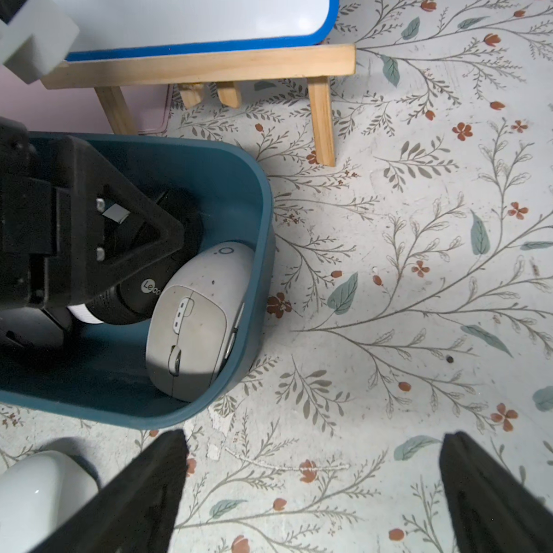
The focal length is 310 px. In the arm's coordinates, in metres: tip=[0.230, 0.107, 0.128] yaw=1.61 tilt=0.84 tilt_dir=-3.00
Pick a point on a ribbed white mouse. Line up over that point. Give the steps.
Ribbed white mouse: at (196, 317)
Spot straight below the gripper: (338, 422)
Gap right in the image ≈ -0.086 m
Gap up in the image ≈ 0.057 m
Image right, in the arm's axes = (cos(yaw), sin(yaw)) = (cos(1.61), sin(1.61)) = (-0.039, 0.999)
Image up, in the arm's axes = (-sin(yaw), cos(yaw)) = (-0.999, -0.039)
Move = gap right × image right + gap up × image up = -0.086 × (-0.039, 0.999) + 0.057 × (-0.999, -0.039) = (-0.054, -0.088) m
Goal = tip + move = (0.230, 0.107) + (-0.054, -0.088) = (0.176, 0.019) m
Length of the move = √((-0.054)² + (-0.088)²) = 0.103 m
Already lined up (within 0.02 m)? 0.103 ≥ 0.02, so no
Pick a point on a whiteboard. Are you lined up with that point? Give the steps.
Whiteboard: at (125, 27)
Spot straight below the gripper: (338, 422)
Gap right in the image ≈ -0.129 m
Gap up in the image ≈ 0.224 m
Image right, in the arm's axes = (cos(yaw), sin(yaw)) = (cos(1.61), sin(1.61)) = (-0.039, 0.999)
Image up, in the arm's axes = (-sin(yaw), cos(yaw)) = (-0.999, -0.039)
Move = gap right × image right + gap up × image up = -0.129 × (-0.039, 0.999) + 0.224 × (-0.999, -0.039) = (-0.219, -0.138) m
Goal = tip + move = (0.230, 0.107) + (-0.219, -0.138) = (0.011, -0.031) m
Length of the move = √((-0.219)² + (-0.138)²) = 0.259 m
Lined up (within 0.02 m)? 0.259 ≥ 0.02, so no
